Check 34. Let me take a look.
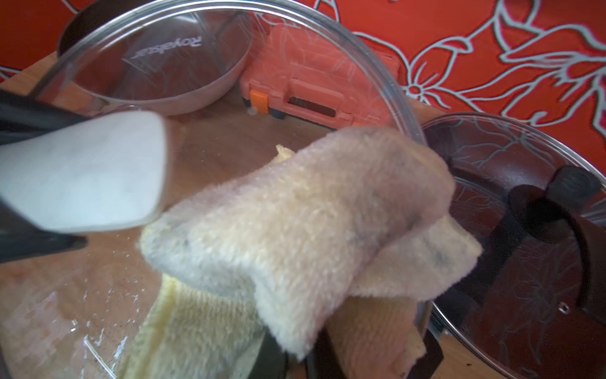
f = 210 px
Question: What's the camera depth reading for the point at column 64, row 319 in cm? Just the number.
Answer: 25.6

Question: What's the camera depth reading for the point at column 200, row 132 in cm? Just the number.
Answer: 38.5

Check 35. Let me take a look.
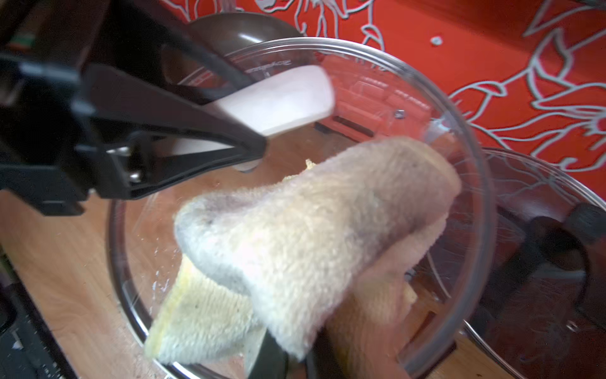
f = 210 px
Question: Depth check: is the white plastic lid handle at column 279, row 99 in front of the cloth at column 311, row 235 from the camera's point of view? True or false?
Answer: False.

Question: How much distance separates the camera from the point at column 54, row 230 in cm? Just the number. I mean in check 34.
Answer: 8.4

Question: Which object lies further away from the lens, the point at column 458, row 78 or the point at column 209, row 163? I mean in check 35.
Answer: point at column 458, row 78

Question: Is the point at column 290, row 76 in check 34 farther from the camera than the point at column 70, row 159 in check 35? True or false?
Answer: True.

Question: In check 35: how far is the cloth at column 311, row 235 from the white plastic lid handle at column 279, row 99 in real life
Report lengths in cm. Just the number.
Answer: 8.0

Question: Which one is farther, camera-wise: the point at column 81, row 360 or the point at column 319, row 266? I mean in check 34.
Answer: point at column 81, row 360

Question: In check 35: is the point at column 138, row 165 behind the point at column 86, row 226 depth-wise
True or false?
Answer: False.

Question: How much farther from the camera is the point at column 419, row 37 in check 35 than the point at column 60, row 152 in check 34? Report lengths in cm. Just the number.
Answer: 36.0

